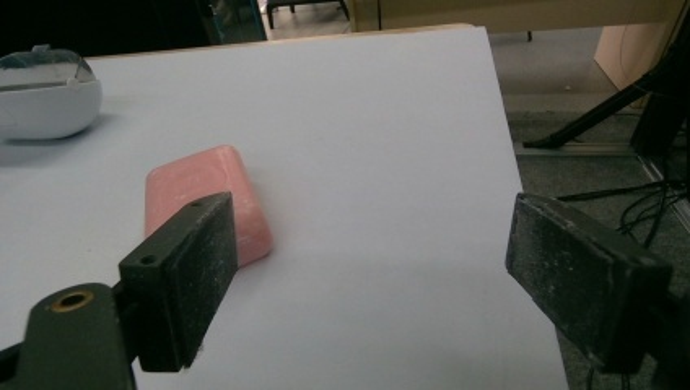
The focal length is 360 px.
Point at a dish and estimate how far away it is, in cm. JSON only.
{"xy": [46, 91], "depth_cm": 28.1}
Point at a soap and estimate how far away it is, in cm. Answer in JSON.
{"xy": [202, 173], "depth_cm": 18.0}
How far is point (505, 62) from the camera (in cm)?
159.8
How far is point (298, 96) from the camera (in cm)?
31.1
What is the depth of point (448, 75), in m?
0.293
